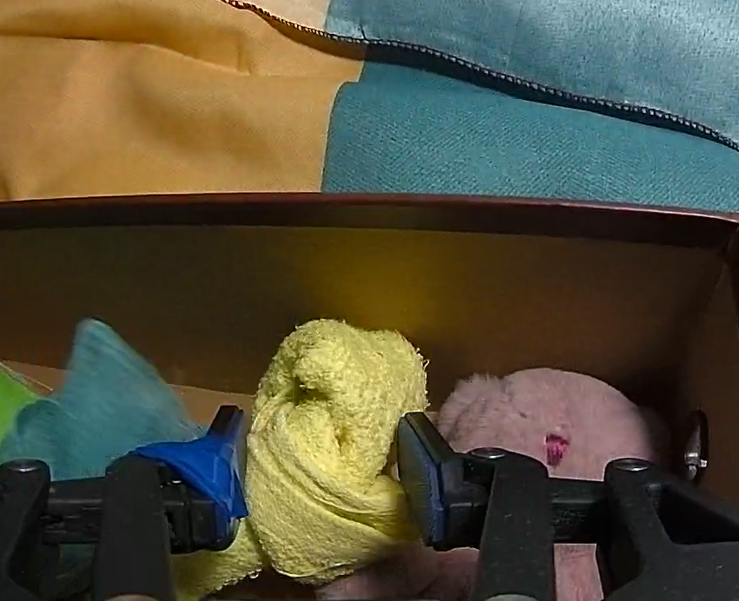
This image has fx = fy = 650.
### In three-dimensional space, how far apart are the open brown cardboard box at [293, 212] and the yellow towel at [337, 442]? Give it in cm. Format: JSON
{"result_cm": 6.0}

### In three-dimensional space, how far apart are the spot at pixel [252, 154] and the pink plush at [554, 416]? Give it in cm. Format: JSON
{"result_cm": 19.9}

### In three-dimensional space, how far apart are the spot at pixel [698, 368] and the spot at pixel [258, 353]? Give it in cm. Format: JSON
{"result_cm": 14.1}

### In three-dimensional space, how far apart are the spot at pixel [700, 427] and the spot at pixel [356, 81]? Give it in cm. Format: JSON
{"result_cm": 23.6}

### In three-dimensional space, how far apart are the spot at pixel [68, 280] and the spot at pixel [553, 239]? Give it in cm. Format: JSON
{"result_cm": 15.6}

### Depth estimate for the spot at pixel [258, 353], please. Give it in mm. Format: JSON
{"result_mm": 220}

